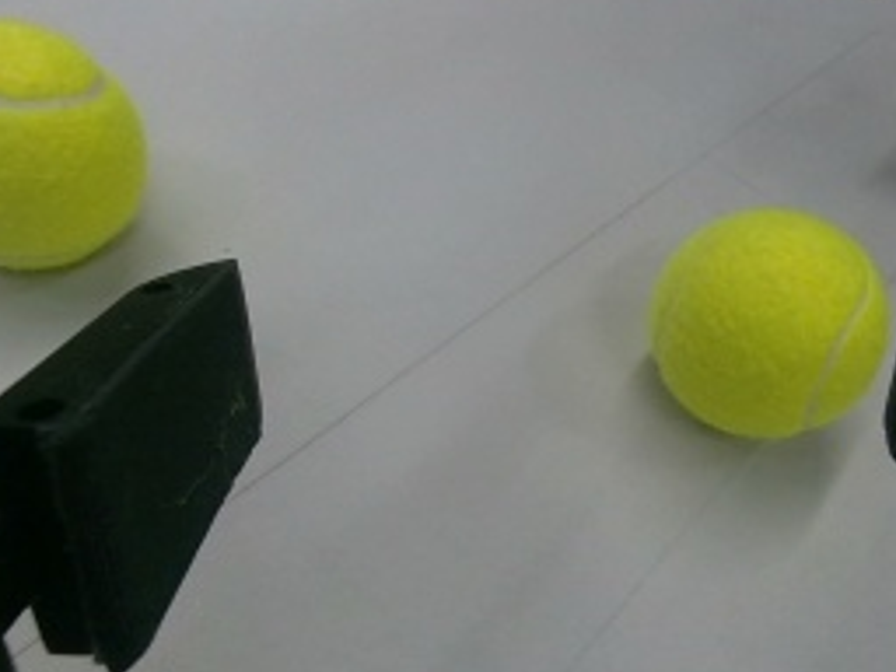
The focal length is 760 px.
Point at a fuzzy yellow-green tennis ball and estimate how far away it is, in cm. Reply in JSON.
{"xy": [1, 120], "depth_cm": 18.7}
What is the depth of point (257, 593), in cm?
18.4
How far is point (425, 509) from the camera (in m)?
0.206
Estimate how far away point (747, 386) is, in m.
0.199
